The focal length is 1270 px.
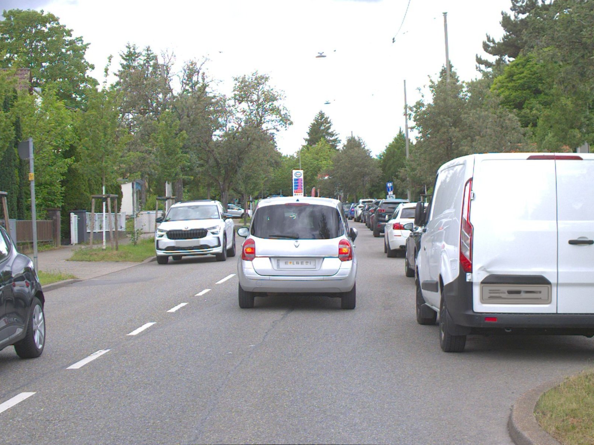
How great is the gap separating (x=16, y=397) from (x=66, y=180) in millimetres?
33130

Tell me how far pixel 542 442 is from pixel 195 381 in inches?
160

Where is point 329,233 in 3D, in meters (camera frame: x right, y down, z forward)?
(0.43, 0.15, 16.83)

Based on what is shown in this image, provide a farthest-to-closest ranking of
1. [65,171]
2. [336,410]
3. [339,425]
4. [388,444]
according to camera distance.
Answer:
[65,171] → [336,410] → [339,425] → [388,444]

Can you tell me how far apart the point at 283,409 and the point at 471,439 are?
5.47 ft

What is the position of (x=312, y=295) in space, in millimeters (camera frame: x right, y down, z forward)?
(210, 967, 16861)

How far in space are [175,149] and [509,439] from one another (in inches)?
1611

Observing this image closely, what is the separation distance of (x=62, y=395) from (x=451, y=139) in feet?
140

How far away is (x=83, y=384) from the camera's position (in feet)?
34.8

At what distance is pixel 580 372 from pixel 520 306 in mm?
840

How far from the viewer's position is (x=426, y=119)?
52.0 metres

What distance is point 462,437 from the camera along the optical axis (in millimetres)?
8371

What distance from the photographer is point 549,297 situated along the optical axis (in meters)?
11.9

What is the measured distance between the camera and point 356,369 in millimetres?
11657

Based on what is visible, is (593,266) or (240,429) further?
(593,266)

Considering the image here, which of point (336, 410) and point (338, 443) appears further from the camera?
point (336, 410)

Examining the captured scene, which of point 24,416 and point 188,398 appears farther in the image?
point 188,398

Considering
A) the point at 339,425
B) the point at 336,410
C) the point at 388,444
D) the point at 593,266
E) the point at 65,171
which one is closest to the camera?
the point at 388,444

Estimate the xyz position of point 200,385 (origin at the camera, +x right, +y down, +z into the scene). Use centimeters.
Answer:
(-81, 135, 1062)

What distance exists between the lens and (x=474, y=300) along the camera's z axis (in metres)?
11.9

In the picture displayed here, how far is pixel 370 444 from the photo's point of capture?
320 inches

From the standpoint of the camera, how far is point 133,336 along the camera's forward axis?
582 inches

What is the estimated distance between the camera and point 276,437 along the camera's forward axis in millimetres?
8354
